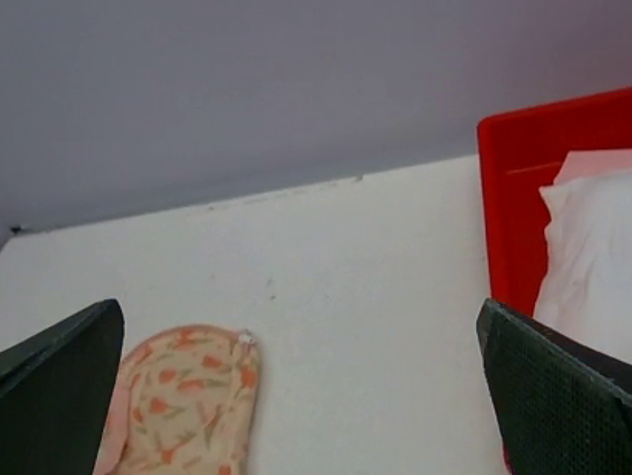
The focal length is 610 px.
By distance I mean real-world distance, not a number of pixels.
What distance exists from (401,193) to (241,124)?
250mm

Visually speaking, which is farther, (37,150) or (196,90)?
(37,150)

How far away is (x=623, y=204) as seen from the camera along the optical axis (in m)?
0.562

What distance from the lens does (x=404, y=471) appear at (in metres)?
0.520

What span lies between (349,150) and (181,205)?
0.297 m

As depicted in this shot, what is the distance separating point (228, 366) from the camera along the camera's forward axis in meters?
0.645

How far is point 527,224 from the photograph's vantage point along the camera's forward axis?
0.663 meters

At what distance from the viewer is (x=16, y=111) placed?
0.904 m

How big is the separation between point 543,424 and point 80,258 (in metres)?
0.926

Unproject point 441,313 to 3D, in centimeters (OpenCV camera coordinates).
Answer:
(12.7, 7.7, 62.3)

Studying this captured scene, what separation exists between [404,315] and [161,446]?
278mm

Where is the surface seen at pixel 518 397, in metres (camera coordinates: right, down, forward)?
(0.040, 0.032, 0.121)

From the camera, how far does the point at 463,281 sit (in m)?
0.644

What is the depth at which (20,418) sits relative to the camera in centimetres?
9.5

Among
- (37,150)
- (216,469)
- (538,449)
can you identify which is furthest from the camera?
(37,150)

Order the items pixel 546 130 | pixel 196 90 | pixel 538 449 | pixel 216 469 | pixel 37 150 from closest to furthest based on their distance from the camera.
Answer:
1. pixel 538 449
2. pixel 216 469
3. pixel 546 130
4. pixel 196 90
5. pixel 37 150

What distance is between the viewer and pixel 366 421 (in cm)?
56.5

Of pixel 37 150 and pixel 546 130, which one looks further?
pixel 37 150

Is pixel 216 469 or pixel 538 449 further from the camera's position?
pixel 216 469

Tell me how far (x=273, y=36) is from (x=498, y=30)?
0.270 metres

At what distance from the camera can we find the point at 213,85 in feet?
2.677

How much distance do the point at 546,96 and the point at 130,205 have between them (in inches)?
26.02

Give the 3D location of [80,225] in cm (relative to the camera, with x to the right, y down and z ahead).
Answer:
(-39.6, -2.0, 101.0)
